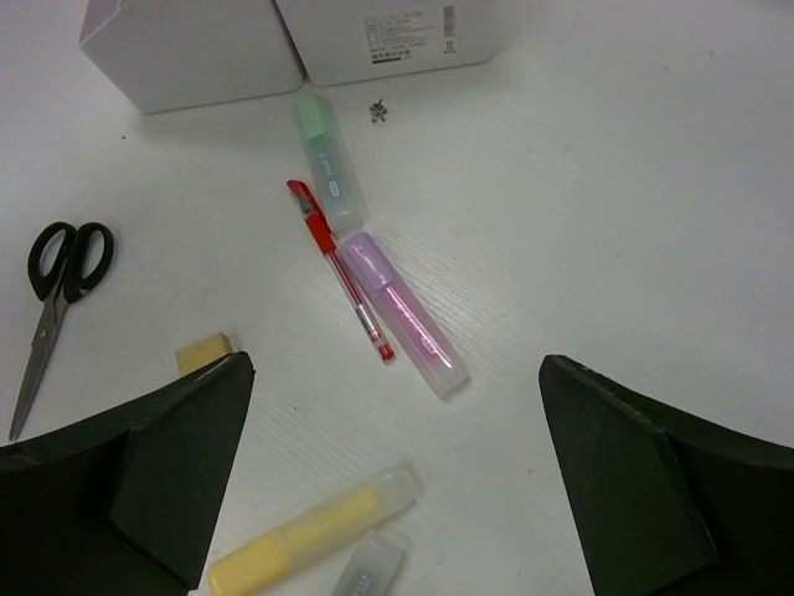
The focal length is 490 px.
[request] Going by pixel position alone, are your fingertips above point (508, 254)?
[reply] no
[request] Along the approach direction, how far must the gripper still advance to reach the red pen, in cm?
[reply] 14.4 cm
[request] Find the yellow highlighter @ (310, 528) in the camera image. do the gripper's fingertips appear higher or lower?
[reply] higher
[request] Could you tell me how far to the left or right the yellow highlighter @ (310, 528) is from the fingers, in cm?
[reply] left 4.4 cm
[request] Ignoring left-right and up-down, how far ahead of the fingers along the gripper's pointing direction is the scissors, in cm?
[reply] 14.2 cm
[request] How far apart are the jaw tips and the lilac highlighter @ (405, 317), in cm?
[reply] 14.9 cm
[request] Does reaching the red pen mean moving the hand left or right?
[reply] left
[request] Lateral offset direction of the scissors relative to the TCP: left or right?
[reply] left
